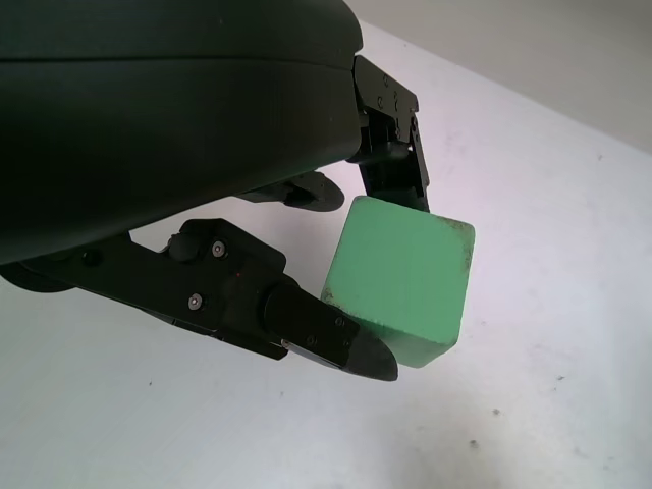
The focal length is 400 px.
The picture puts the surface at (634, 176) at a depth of 433 mm.
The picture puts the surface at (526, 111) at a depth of 452 mm.
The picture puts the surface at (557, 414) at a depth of 205 mm.
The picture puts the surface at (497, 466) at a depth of 177 mm.
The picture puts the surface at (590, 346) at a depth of 247 mm.
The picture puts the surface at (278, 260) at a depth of 98 mm.
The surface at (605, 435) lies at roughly 203 mm from the camera.
